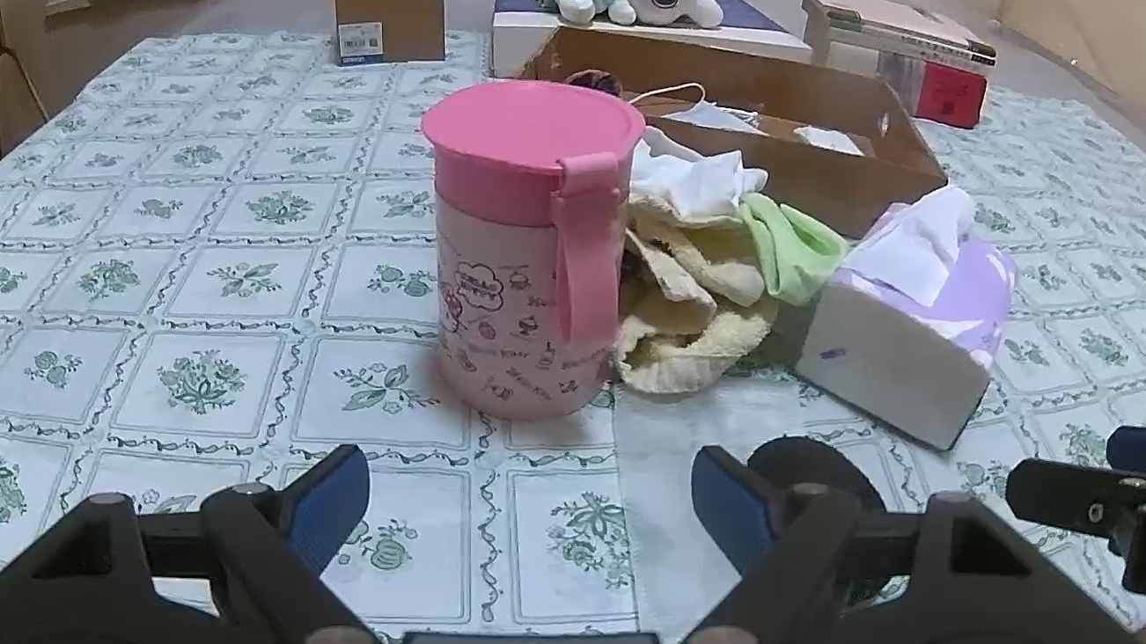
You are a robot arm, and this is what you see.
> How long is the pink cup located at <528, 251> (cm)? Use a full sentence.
Tip to tip, the pink cup located at <528, 251> measures about 15.7 centimeters.
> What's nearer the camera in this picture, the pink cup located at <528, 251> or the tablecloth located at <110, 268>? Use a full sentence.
Between the tablecloth located at <110, 268> and the pink cup located at <528, 251>, the nearer to the camera turns out to be the pink cup.
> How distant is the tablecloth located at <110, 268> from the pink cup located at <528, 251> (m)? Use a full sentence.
Going straight from the pink cup located at <528, 251> to the tablecloth located at <110, 268> covers 0.306 meters.
